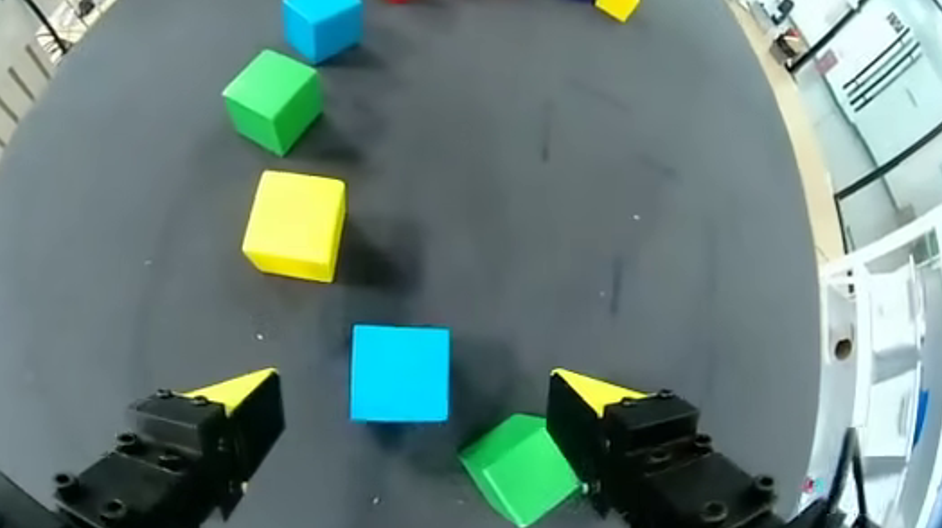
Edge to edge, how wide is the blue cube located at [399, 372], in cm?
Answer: About 3.0 centimeters, judging by the image.
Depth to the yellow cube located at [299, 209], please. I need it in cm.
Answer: Looks like 12.1 centimeters.
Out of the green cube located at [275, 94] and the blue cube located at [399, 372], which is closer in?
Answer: The blue cube is closest.
